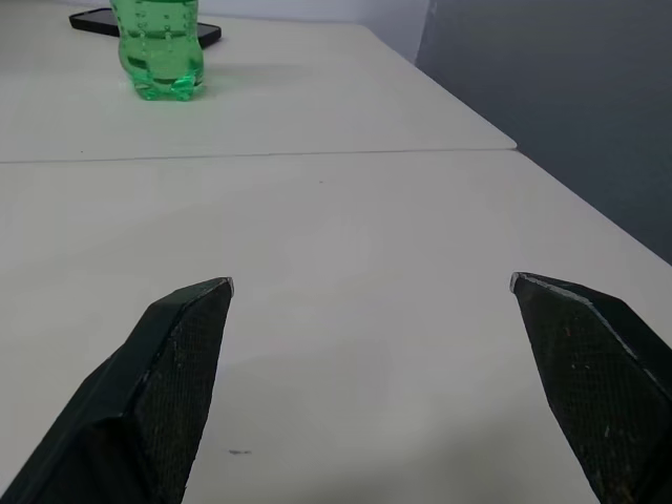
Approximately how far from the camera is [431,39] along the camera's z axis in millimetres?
754

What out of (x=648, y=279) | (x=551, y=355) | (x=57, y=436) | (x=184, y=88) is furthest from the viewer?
(x=184, y=88)

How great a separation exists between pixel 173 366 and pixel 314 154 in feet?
0.79

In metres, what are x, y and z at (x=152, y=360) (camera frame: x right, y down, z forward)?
(-0.027, 0.017, 0.063)

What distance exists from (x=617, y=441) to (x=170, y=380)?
73 millimetres

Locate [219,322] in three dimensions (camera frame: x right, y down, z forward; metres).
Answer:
(-0.025, 0.017, 0.094)

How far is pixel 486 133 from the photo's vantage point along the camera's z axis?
14.47 inches

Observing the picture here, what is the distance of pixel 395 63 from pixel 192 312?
52.2 centimetres

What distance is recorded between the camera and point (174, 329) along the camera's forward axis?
0.07 m

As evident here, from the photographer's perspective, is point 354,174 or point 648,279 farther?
point 354,174

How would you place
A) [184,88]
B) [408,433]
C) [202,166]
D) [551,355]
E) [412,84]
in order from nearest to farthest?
1. [551,355]
2. [408,433]
3. [202,166]
4. [184,88]
5. [412,84]

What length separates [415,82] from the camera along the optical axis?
47.3 centimetres

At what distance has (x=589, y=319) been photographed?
0.239ft

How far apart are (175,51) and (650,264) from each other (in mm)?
347

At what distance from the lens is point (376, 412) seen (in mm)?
137

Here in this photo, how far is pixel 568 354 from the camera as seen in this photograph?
7.9cm

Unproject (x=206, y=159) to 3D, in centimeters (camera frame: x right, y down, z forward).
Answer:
(-8.0, -6.0, 27.3)

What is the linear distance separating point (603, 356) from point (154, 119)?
323mm

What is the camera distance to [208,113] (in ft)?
1.08

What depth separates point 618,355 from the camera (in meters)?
0.07

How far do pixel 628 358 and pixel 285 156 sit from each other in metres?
0.25

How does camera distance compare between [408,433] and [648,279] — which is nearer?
[408,433]
